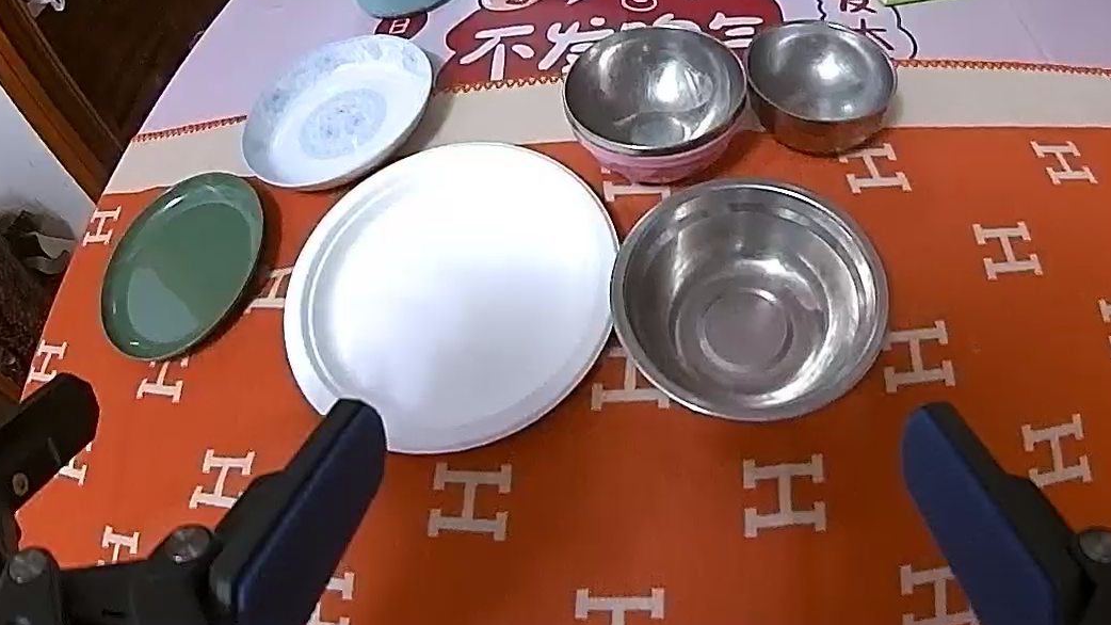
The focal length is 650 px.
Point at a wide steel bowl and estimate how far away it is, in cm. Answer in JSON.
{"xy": [750, 301], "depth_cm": 39.0}
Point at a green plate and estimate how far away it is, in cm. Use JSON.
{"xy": [181, 267], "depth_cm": 42.1}
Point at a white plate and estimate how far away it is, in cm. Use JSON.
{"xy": [448, 295], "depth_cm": 40.2}
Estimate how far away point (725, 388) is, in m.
0.36
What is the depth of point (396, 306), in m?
0.40
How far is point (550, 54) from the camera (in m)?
0.55
